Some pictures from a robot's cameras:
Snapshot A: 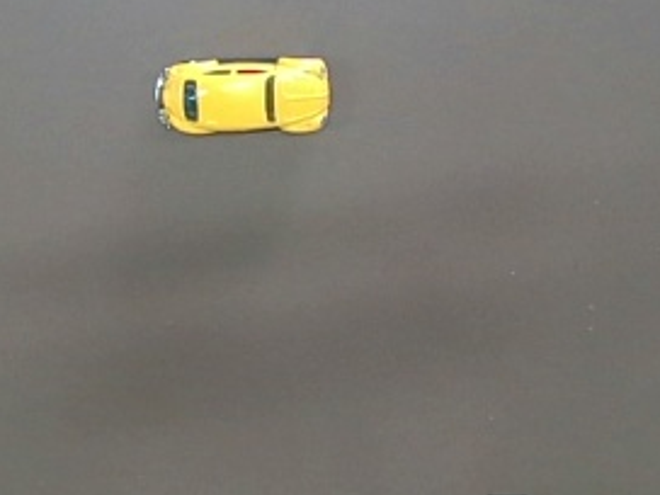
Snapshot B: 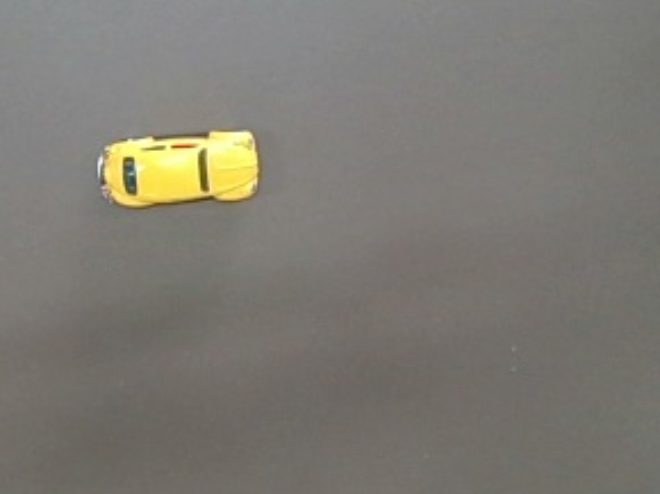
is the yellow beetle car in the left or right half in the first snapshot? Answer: left
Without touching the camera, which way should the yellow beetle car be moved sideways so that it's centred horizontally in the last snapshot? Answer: right
